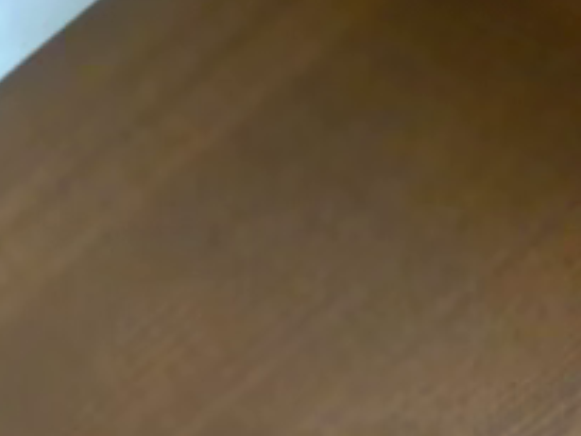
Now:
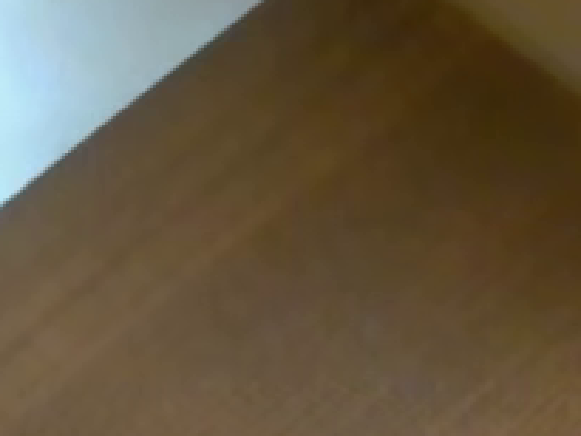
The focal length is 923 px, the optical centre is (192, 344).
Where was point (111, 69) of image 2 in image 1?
out of view
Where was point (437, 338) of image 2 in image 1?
[418, 237]
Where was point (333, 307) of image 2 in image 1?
[311, 207]
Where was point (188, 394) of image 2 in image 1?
[163, 299]
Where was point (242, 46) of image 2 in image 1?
out of view
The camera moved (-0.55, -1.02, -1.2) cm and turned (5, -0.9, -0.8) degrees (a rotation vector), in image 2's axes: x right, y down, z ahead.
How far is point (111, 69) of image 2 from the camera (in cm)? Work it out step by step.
Match in image 1: out of view, so can't triangulate
Depth ~ 64.6 cm
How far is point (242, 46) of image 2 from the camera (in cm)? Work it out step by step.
Match in image 1: out of view, so can't triangulate
Depth ~ 67.6 cm
